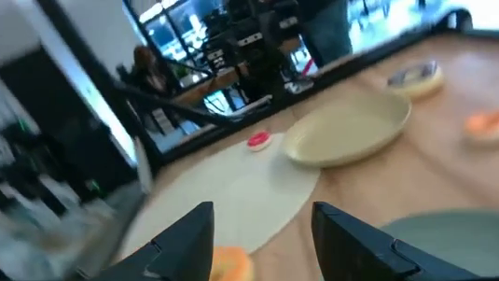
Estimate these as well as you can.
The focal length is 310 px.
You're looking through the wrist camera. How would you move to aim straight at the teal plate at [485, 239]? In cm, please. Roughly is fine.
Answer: 18 to the right, then 8 down
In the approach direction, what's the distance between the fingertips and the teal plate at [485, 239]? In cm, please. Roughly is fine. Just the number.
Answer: 10
